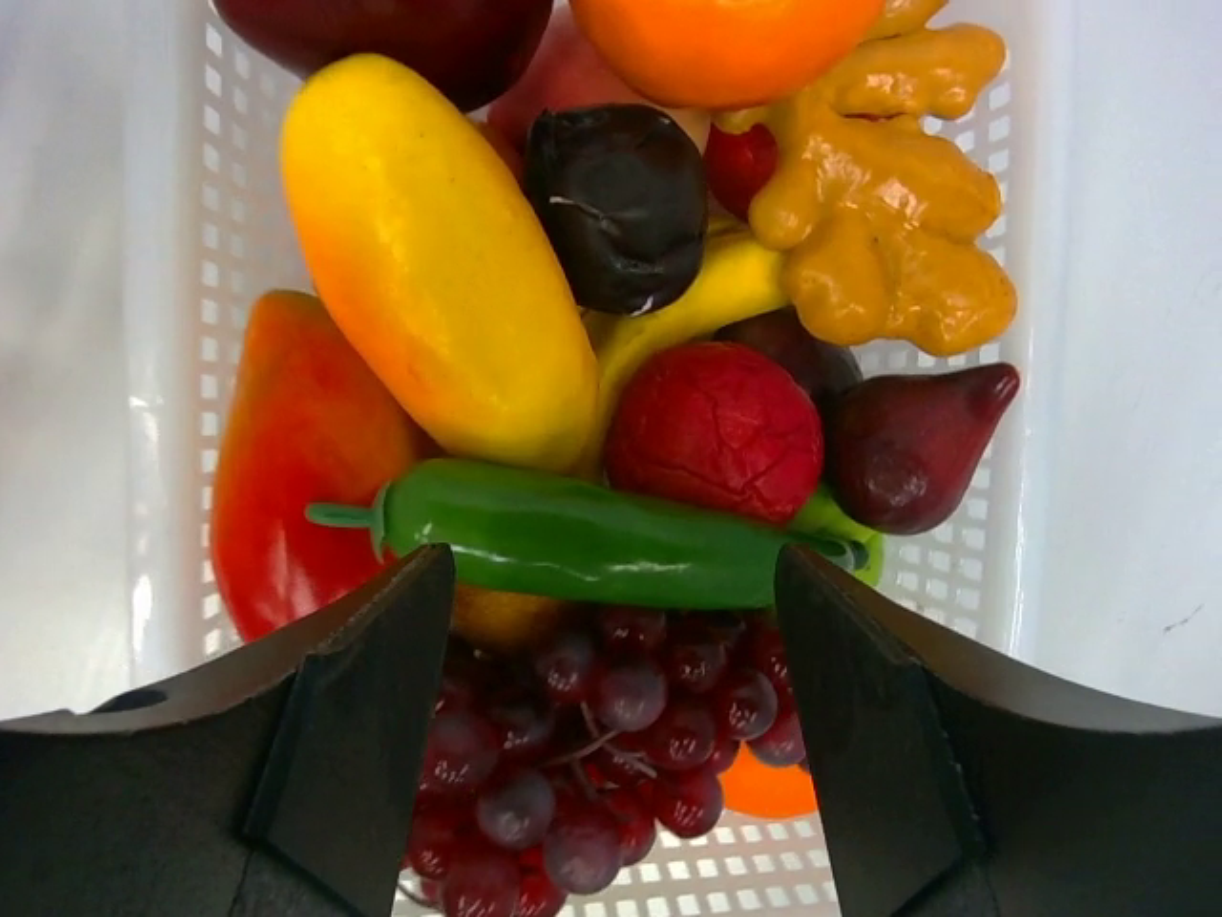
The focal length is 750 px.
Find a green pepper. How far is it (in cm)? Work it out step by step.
Position in the image: (554, 535)
Endpoints: (589, 600), (599, 484)
Size in the image = √((599 - 589)² + (600 - 484)²) = 116 px
Physical size ≈ 3.0 cm
Depth = focal length · physical size / size in the image = 750 · 3.0 / 116 = 19.4 cm
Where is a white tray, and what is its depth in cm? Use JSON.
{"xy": [955, 574], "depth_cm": 25.7}
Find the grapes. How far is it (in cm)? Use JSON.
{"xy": [611, 757], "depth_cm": 20.7}
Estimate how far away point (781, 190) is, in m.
0.227
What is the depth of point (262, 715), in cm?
7.2
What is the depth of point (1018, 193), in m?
0.233
